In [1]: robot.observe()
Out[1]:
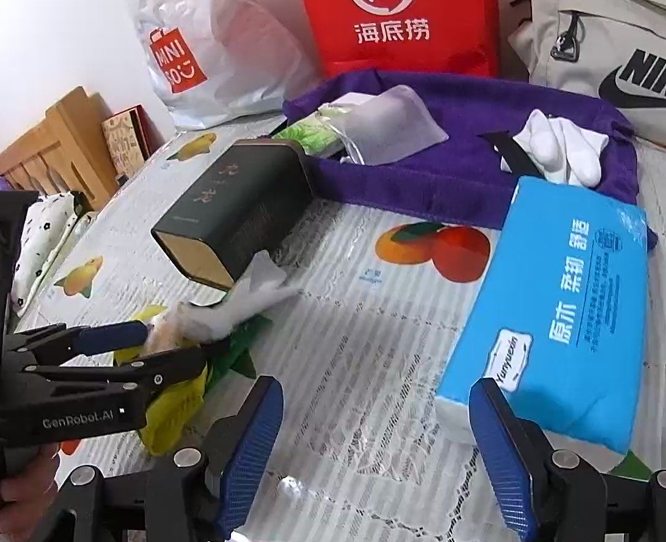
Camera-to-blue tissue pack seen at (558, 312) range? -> 14.2 cm
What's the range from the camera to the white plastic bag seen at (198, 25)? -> 37.4 cm
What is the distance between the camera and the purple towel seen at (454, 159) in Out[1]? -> 32.3 cm
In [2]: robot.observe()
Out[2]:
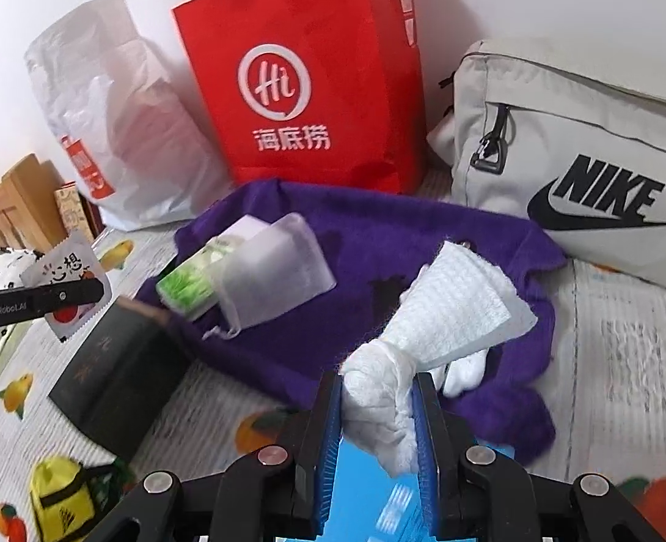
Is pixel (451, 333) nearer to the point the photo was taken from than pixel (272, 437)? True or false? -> true
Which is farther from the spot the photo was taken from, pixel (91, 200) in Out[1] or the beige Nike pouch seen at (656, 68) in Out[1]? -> pixel (91, 200) in Out[1]
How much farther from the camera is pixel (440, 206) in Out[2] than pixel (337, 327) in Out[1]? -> 9.5 cm
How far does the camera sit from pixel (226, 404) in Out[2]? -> 27.7 cm
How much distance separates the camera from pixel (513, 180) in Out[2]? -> 29.2 cm
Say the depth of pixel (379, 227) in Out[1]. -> 29.3 cm
